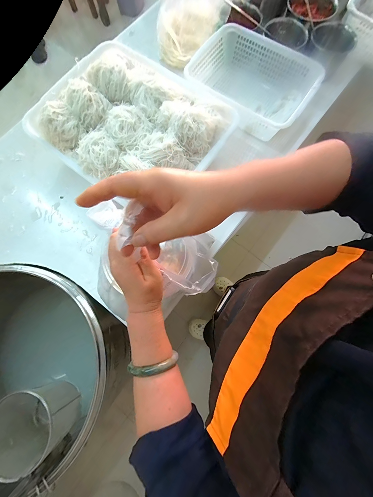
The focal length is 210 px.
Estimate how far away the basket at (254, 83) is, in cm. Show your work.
Edges: (206, 41), (301, 112)
True size: about 38.3 cm
Size in the image = sqrt((301 - 206)^2 + (112 - 41)^2) = 119 px
Distance = focal length * true size / size in the image = 210 * 38.3 / 119 = 67.6 cm
